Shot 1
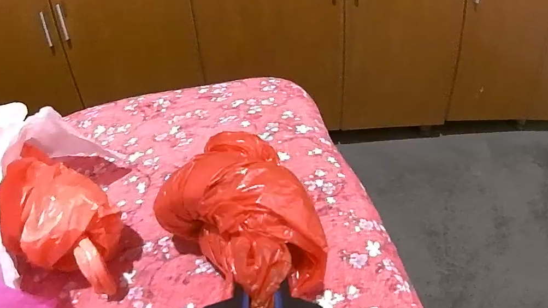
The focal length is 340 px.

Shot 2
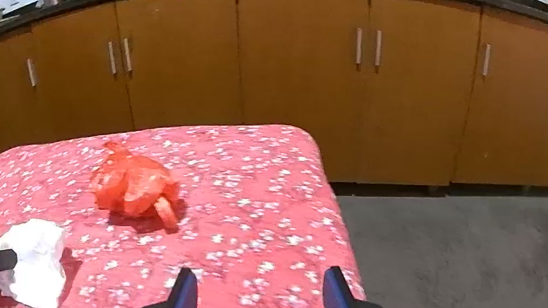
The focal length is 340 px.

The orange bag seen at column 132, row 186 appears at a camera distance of 27.7cm.
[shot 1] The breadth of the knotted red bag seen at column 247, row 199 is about 4.9cm.
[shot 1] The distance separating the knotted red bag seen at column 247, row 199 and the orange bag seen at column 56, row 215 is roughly 9.1cm.
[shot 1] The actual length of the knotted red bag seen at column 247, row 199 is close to 7.7cm.
